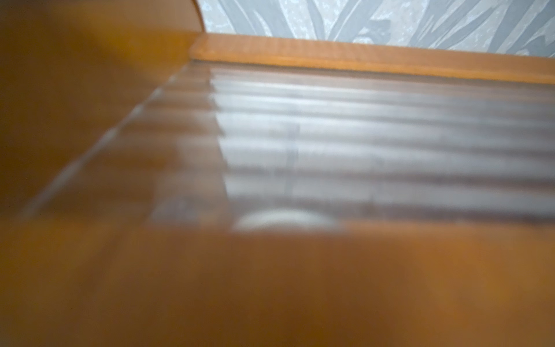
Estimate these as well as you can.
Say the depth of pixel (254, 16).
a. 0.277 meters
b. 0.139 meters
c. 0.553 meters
a
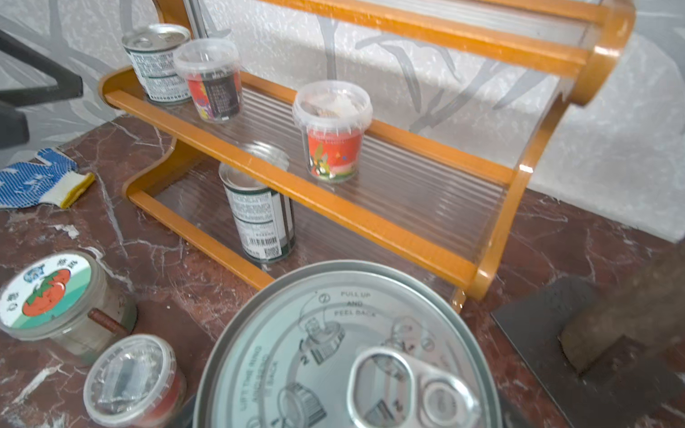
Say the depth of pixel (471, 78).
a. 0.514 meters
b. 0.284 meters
a
